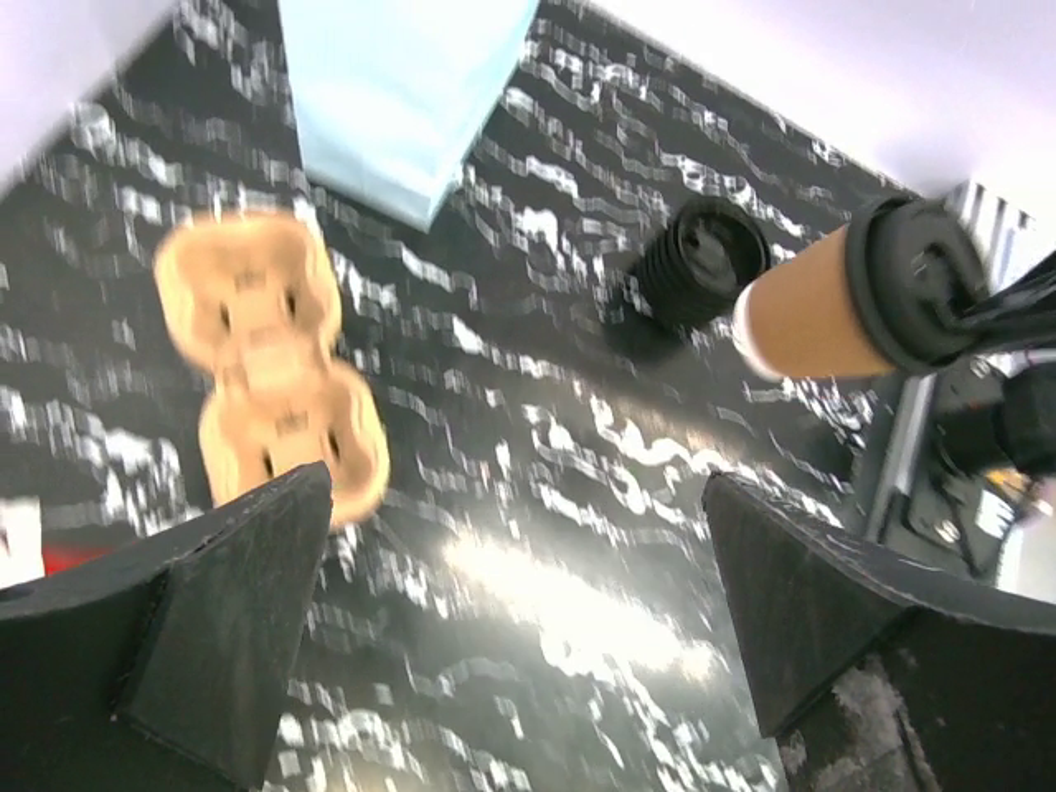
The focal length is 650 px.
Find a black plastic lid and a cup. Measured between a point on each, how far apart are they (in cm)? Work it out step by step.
Black plastic lid: at (914, 264), depth: about 28.3 cm
Cup: at (867, 304), depth: about 27.9 cm
Difference across the image: about 3.0 cm
Depth difference = 28.3 - 27.9 = 0.4 cm
Straight-line distance = sqrt(difference across the image^2 + depth difference^2) = sqrt(3.0^2 + 0.4^2) = 3.0 cm
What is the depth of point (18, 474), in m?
0.416
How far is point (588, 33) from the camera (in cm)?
63.3
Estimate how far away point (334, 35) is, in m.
0.374
